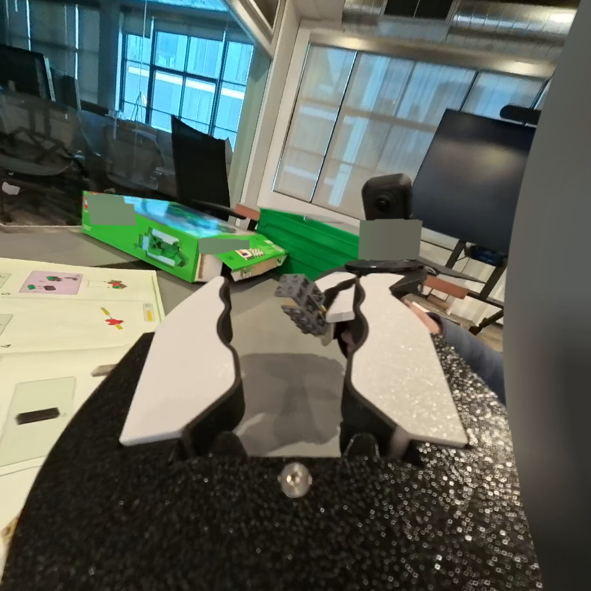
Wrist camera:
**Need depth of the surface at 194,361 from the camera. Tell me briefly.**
The surface at 194,361 sits about 0.08 m away.

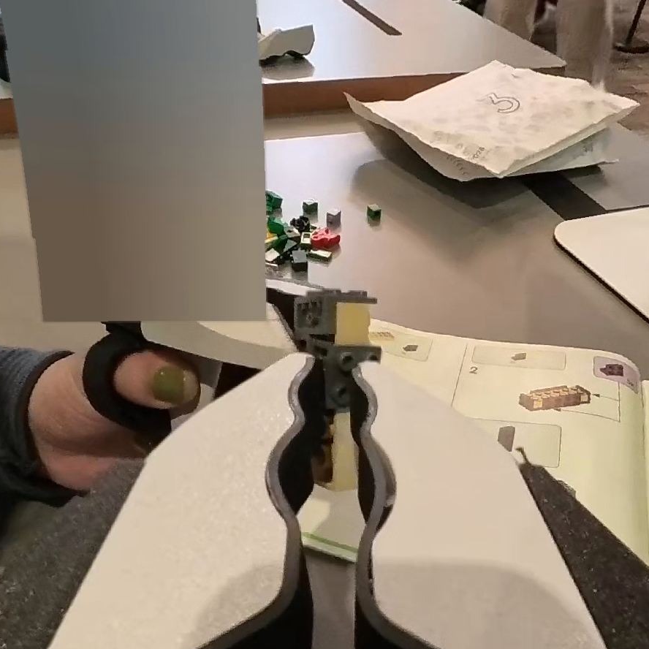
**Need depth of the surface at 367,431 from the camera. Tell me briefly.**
The surface at 367,431 sits about 0.10 m away.

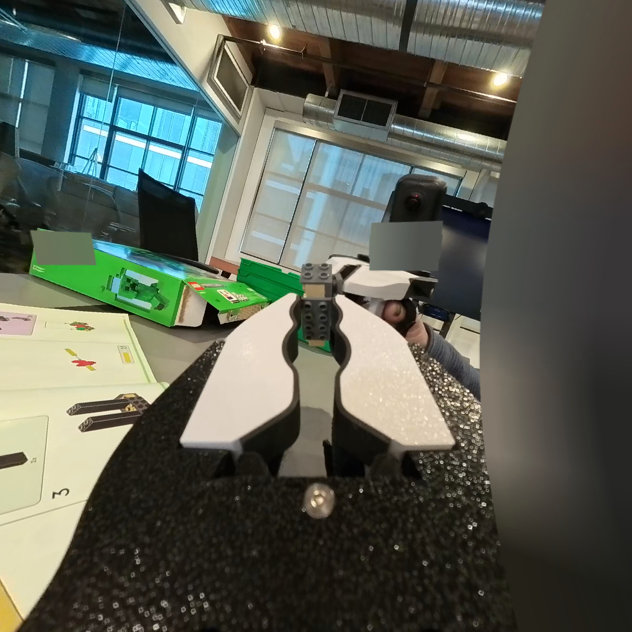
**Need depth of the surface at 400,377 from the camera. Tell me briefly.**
The surface at 400,377 sits about 0.08 m away.

